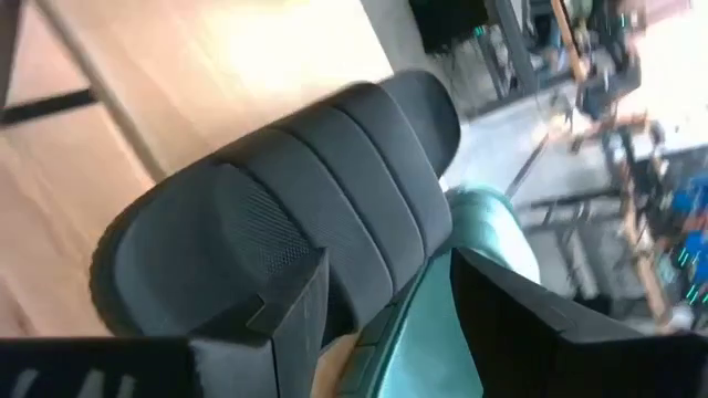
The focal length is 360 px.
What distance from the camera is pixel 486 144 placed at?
9.780 ft

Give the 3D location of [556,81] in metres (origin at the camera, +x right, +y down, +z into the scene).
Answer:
(1.439, -0.871, 2.613)

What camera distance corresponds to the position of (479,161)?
110.47 inches

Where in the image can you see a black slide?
[299, 210]

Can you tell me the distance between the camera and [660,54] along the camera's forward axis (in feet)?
10.996

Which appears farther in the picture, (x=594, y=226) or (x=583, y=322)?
(x=594, y=226)

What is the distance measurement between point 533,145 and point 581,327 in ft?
14.155

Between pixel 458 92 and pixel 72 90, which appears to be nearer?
pixel 72 90

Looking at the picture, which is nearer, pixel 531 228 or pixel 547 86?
pixel 547 86

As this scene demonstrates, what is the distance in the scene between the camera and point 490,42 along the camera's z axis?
274.6cm

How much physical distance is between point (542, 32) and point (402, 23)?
1.042 meters

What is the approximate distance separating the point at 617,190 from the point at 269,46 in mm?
3592

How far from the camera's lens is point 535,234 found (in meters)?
3.129

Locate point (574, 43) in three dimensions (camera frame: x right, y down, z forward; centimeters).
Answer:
(142.9, -104.6, 237.4)

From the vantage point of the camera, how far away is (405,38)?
2.434 metres

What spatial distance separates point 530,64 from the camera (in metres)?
2.563

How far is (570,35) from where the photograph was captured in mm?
2354

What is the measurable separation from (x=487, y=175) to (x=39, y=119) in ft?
9.599
